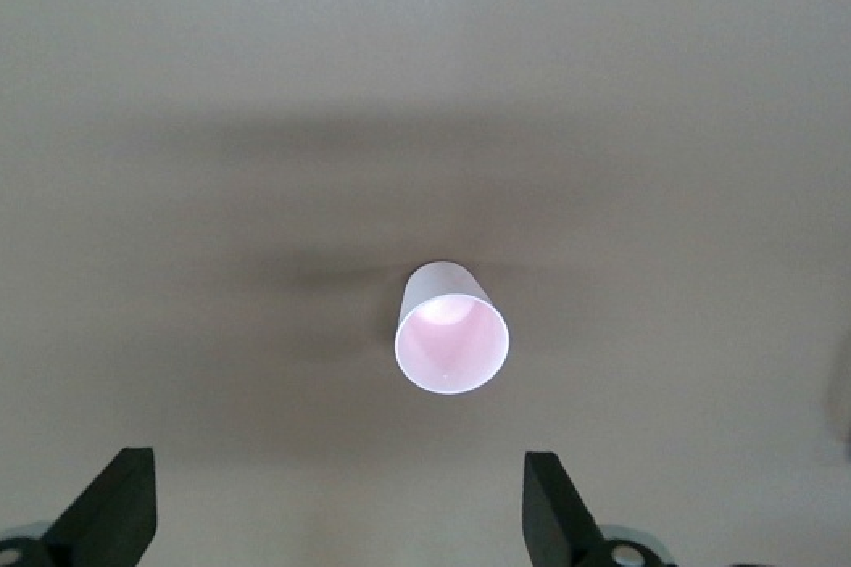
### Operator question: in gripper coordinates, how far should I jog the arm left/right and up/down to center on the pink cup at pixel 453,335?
6.5 cm right / 4.7 cm down

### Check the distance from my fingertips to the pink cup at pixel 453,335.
32.3 cm

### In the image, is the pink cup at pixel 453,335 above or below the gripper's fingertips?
above

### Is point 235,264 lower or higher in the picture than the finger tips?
higher

